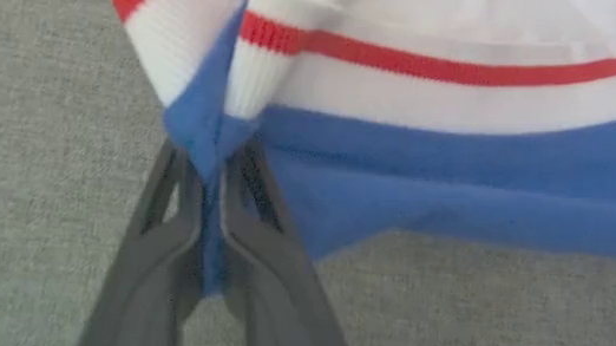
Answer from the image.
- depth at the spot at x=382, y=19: 0.157 metres
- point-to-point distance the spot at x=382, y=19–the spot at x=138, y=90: 0.068 metres
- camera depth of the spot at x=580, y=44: 0.178 metres
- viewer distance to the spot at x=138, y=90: 0.148 metres
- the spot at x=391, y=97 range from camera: 0.153 metres
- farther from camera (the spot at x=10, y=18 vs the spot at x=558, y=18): The spot at x=558, y=18
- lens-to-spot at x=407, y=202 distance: 0.156 metres
